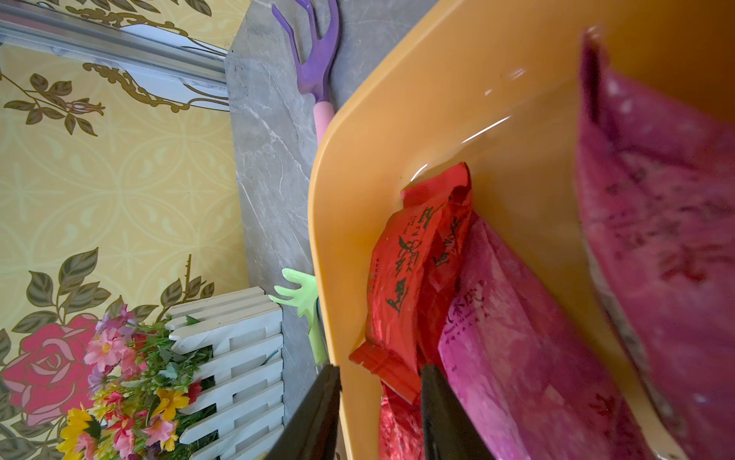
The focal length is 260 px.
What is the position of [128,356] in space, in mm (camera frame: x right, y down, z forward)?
(-250, 118, 261)

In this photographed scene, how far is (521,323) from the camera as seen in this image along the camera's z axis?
97 millimetres

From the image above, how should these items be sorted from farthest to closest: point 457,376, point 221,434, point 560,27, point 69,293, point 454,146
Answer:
point 69,293 > point 221,434 > point 454,146 > point 457,376 > point 560,27

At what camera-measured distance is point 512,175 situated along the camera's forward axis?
0.122m

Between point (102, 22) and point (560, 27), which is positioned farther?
point (102, 22)

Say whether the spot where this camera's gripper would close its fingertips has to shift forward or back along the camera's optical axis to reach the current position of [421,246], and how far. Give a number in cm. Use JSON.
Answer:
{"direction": "forward", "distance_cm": 2.3}

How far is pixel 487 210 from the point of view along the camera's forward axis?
13.2 cm

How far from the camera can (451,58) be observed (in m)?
0.087

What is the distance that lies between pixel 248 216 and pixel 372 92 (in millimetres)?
392

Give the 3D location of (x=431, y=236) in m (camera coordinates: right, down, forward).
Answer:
(0.026, 0.002, 0.114)

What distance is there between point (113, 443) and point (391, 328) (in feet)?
1.111

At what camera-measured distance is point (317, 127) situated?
218mm

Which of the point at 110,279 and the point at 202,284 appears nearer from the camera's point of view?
the point at 110,279

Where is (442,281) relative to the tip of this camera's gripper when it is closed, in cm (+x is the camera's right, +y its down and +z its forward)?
(3.0, -3.0, 2.1)

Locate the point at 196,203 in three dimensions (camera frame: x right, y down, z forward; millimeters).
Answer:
(-326, -47, 474)

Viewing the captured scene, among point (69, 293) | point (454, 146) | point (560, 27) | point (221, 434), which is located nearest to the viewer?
point (560, 27)

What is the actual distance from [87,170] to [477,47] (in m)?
0.556

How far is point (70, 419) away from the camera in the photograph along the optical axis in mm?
301

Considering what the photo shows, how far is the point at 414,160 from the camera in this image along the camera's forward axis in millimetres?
152

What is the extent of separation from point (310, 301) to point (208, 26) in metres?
0.438

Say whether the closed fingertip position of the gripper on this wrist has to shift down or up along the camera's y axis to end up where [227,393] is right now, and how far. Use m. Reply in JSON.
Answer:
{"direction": "down", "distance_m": 0.139}

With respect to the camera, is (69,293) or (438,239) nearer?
(438,239)

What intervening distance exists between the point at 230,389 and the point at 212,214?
297mm

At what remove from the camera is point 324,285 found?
0.446ft

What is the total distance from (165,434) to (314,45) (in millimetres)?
385

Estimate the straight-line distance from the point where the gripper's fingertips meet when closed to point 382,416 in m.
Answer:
0.052

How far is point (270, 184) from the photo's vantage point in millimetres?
347
